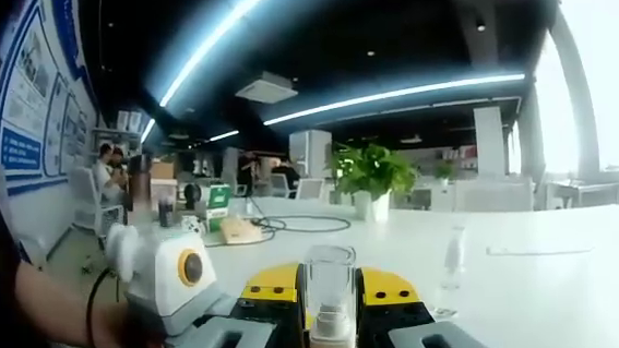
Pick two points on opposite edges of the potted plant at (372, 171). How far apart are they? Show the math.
True size ≈ 25.9 cm
Edge pixels: (356, 204), (384, 147)
Size in pixels = √((384 - 356)² + (204 - 147)²) = 64 px
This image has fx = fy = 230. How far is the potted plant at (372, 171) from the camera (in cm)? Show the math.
Depth = focal length × true size / size in pixels = 230 × 25.9 / 64 = 93.1 cm
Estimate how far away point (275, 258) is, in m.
0.465
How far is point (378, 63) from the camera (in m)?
3.182
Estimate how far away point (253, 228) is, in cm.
60.7
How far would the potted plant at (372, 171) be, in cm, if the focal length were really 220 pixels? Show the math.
Depth = focal length × true size / size in pixels = 220 × 25.9 / 64 = 89.0 cm
